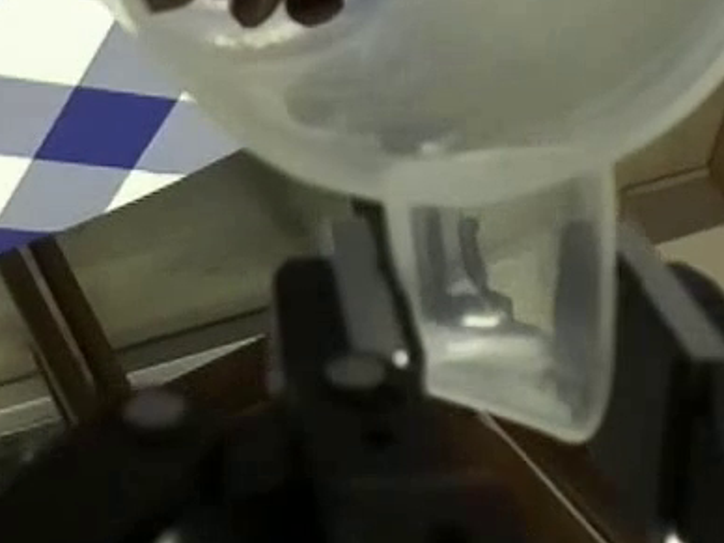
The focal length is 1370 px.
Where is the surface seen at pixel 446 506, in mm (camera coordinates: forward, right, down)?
(105, 6, 17)

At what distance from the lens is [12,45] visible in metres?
0.437

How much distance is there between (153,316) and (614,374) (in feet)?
6.404

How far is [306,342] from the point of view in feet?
0.459

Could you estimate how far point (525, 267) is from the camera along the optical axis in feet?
0.532

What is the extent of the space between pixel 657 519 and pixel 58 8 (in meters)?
0.333

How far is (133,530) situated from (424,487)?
2.3 centimetres

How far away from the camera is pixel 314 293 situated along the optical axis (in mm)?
151

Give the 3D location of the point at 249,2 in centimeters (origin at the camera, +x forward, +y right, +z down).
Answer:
(21.7, -1.8, -4.3)

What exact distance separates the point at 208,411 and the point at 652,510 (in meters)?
0.051

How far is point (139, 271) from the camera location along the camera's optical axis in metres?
1.988

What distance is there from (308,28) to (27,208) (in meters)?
0.303

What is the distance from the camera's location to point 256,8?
0.218m

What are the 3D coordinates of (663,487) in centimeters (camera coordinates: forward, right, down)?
(14.3, 3.0, 2.1)

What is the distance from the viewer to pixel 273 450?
125mm

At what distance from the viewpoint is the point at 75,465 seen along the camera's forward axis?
11.4 cm

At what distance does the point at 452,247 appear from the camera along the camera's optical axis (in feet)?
0.536
